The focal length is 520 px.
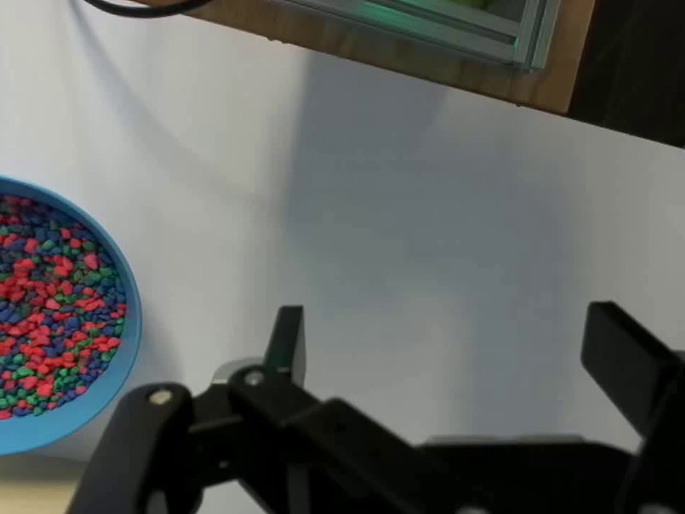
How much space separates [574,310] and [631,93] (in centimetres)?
102.9

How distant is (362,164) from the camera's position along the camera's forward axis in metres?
0.414

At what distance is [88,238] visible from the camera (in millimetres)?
344

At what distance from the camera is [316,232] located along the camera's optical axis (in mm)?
417

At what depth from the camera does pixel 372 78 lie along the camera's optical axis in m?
0.404

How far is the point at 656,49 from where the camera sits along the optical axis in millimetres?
1257

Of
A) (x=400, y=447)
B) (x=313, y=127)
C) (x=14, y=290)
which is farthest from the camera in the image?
(x=313, y=127)

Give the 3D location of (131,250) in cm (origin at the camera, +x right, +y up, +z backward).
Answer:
(-15.7, 0.5, -39.2)

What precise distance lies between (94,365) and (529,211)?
0.360 metres

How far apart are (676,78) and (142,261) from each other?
1.382m

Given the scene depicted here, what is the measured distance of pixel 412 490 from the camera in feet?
0.242

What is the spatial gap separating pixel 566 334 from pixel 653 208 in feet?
0.451

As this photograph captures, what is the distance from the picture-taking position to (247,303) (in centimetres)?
41.6

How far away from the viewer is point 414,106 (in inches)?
16.31

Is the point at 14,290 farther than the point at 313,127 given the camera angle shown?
No

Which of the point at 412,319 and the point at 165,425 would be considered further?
the point at 412,319

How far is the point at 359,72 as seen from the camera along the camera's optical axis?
0.402m

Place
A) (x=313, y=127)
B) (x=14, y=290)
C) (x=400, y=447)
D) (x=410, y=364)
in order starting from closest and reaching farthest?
(x=400, y=447) → (x=14, y=290) → (x=313, y=127) → (x=410, y=364)

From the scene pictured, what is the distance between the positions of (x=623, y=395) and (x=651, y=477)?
2.69 inches

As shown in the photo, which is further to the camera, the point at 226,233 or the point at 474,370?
the point at 474,370

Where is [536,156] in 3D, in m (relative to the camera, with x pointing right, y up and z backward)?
(0.163, 0.085, -0.441)

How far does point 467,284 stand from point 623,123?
106.3 cm

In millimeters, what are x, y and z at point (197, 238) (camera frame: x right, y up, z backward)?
(-110, 14, -400)
